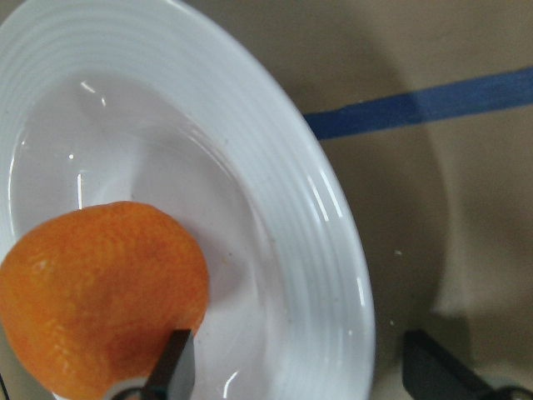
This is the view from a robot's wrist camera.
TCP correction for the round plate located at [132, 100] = 6.3 centimetres to the left, then 9.6 centimetres up
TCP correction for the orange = 6.5 centimetres to the left, then 3.5 centimetres up
